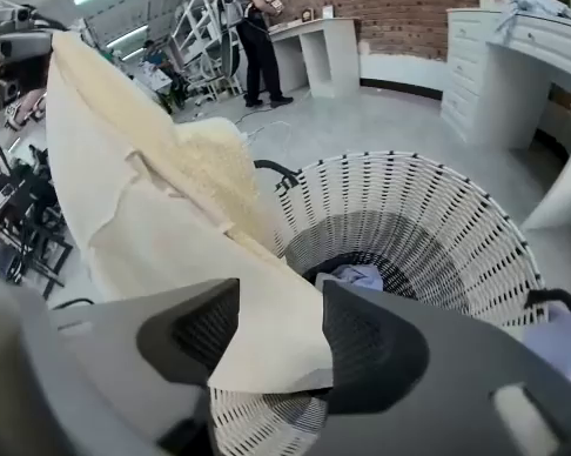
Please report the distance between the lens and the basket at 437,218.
around 260 mm
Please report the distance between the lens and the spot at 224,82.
around 2291 mm
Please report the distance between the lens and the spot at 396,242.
around 379 mm
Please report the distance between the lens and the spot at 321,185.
around 295 mm
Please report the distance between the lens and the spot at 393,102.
around 1122 mm
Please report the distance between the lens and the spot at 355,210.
around 356 mm
